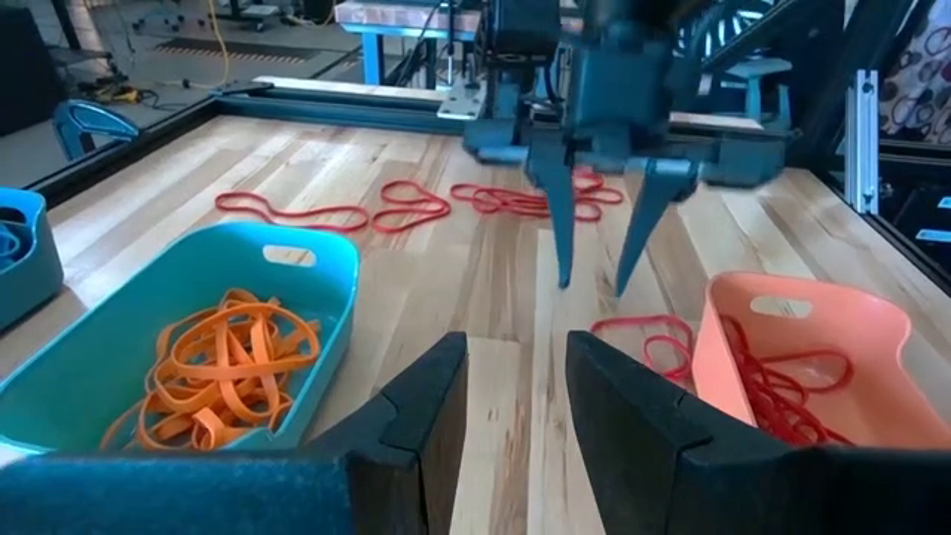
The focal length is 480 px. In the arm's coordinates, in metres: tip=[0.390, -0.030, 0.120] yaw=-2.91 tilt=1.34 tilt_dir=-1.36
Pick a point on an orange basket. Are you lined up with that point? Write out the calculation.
Orange basket: at (880, 413)
Going straight down, the gripper lands: below the image
Error right in the image ≈ 0.204 m
Error up in the image ≈ 0.085 m
Image right, in the arm's axes = (cos(yaw), sin(yaw)) = (cos(-2.91), sin(-2.91)) = (-0.973, -0.230)
Image up, in the arm's axes = (-sin(yaw), cos(yaw)) = (0.230, -0.973)
Move = error right * image right + error up * image up = 0.204 * (-0.973, -0.230) + 0.085 * (0.230, -0.973) = (-0.179, -0.130) m
New position = tip + move = (0.390, -0.030) + (-0.179, -0.130) = (0.211, -0.160) m
Length of the move = sqrt((-0.179)^2 + (-0.130)^2) = 0.221 m
Lined up (within 0.02 m)? 0.221 >= 0.02, so no
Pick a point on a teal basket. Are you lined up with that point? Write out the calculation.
Teal basket: at (31, 268)
Going straight down, the gripper lands: below the image
Error right in the image ≈ -0.273 m
Error up in the image ≈ 0.159 m
Image right, in the arm's axes = (cos(yaw), sin(yaw)) = (cos(-2.91), sin(-2.91)) = (-0.973, -0.230)
Image up, in the arm's axes = (-sin(yaw), cos(yaw)) = (0.230, -0.973)
Move = error right * image right + error up * image up = -0.273 * (-0.973, -0.230) + 0.159 * (0.230, -0.973) = (0.302, -0.092) m
New position = tip + move = (0.390, -0.030) + (0.302, -0.092) = (0.692, -0.122) m
Length of the move = sqrt(0.302^2 + (-0.092)^2) = 0.316 m
Lined up (within 0.02 m)? 0.316 >= 0.02, so no
